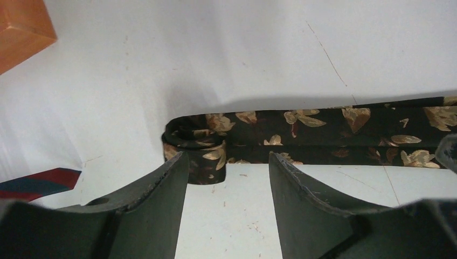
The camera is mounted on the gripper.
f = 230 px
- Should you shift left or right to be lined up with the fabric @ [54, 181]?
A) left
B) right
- A
